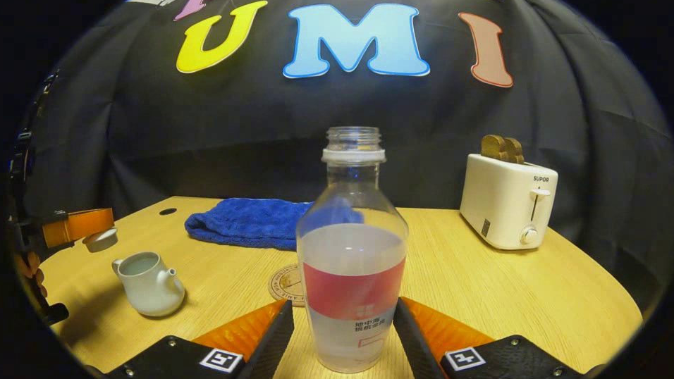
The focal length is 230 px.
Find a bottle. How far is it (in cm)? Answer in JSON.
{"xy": [352, 226], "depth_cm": 9.6}
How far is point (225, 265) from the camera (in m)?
0.292
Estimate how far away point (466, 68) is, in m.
0.400
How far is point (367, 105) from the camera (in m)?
0.479
